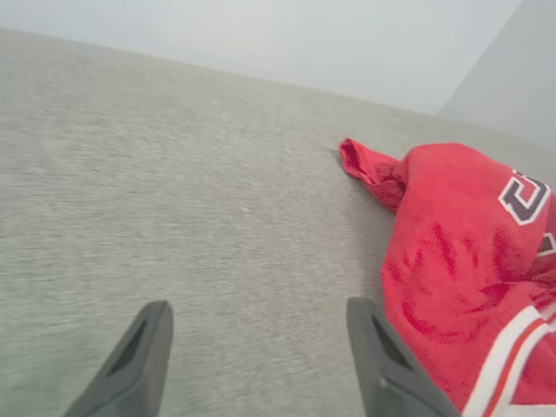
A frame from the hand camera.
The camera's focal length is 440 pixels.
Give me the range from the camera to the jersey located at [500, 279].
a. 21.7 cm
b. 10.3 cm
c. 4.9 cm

a.

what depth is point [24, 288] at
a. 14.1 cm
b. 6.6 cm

a.

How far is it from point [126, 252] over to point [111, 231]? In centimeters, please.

1.1 cm

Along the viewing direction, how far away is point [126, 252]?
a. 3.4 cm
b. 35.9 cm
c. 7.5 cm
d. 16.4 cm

d.

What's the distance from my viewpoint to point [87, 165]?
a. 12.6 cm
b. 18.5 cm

b.

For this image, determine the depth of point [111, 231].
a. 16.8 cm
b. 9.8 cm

a.

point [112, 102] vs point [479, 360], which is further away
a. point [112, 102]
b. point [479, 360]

a.

